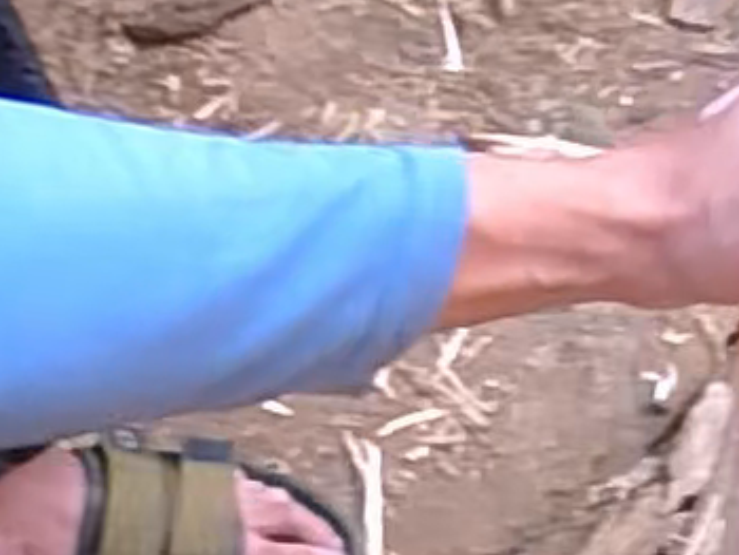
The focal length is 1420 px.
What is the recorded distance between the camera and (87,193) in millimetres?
362

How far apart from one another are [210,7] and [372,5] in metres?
0.10

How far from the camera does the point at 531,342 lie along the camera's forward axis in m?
0.78

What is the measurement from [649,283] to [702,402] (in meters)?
0.40

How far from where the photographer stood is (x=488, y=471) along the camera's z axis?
2.463 ft

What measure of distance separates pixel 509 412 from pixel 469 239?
0.38 metres

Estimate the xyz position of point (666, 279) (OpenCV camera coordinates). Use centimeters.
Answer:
(8.5, 0.1, 40.2)

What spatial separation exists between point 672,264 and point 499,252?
4.9 centimetres

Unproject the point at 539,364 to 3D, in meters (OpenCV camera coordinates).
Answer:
(0.094, 0.048, 0.776)

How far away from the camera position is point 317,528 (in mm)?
674

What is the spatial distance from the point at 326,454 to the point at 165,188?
39.4 cm

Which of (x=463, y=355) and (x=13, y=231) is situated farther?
(x=463, y=355)

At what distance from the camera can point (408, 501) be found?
737 millimetres

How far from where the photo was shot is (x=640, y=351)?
0.78 meters

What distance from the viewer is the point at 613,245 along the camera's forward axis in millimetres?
400

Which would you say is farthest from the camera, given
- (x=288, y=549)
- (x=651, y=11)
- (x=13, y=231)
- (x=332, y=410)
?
(x=651, y=11)

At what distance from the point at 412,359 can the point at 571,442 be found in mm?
97

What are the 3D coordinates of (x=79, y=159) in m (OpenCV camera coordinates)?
(-0.074, -0.030, 0.369)

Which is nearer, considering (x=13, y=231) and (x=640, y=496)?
(x=13, y=231)

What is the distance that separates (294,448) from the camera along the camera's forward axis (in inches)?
29.40

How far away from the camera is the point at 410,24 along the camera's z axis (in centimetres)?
87.4

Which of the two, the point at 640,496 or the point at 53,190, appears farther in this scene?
the point at 640,496

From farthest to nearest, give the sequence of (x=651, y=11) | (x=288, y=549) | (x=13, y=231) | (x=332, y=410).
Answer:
(x=651, y=11) > (x=332, y=410) > (x=288, y=549) > (x=13, y=231)
